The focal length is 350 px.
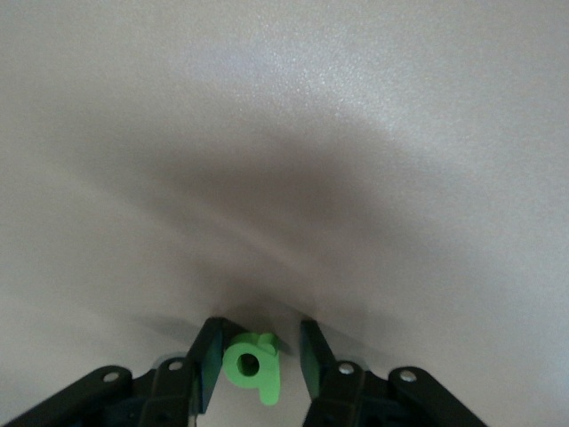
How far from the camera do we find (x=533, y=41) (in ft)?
0.399

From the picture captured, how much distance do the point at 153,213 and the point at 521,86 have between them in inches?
5.96

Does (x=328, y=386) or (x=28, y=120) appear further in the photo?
(x=28, y=120)

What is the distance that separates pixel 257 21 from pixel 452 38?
0.233 feet

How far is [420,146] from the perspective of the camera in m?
0.132

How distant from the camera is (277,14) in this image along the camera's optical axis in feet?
0.408

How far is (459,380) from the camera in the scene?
15.6 centimetres

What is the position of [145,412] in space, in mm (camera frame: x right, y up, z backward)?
(-37, -51, -89)

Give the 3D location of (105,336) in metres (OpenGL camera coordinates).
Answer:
(-0.086, -0.058, -0.161)

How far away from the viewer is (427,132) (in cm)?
13.1

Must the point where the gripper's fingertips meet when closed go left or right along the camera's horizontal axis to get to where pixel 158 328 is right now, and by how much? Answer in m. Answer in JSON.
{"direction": "left", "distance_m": 0.048}

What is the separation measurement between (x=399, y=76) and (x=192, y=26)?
0.079 metres

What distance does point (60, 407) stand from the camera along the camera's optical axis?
0.096 m

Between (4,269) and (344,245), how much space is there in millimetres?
154

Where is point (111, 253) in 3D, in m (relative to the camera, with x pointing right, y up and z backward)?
(-0.077, -0.017, -0.151)

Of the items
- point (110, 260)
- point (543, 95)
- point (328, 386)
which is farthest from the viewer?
point (110, 260)

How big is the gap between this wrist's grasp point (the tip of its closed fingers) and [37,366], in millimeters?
113

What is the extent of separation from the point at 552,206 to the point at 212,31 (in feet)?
0.485

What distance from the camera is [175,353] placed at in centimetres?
16.1

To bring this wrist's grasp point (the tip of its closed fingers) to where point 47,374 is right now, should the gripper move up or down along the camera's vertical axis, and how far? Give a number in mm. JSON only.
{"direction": "down", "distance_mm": 19}

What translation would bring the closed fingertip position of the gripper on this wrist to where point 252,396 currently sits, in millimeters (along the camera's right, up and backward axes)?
(-5, -27, -1)

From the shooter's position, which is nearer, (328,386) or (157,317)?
(328,386)

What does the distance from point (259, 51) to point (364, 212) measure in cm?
7.4

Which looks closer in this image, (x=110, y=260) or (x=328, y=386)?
(x=328, y=386)

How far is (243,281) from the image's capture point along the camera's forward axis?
0.493 ft

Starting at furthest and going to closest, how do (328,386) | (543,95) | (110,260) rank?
(110,260) → (543,95) → (328,386)

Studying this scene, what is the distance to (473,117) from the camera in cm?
12.9
